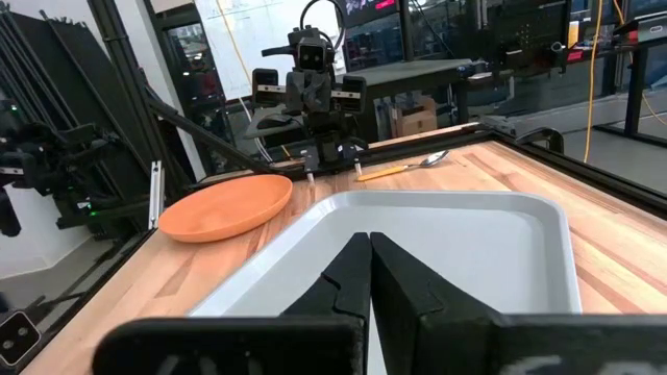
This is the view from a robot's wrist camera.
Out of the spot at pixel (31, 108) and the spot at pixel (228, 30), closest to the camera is the spot at pixel (31, 108).
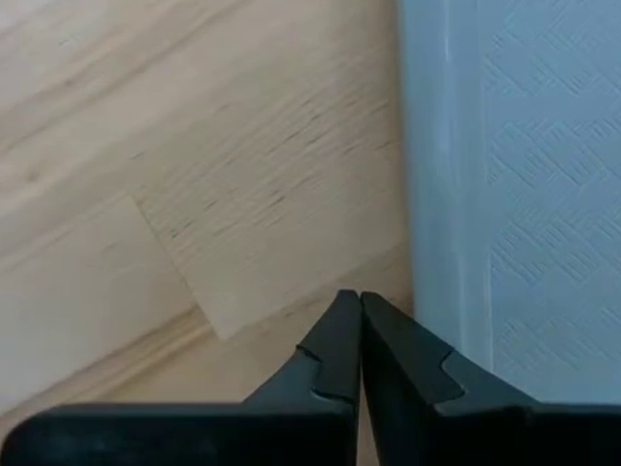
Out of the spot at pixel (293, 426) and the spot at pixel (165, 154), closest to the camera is the spot at pixel (293, 426).
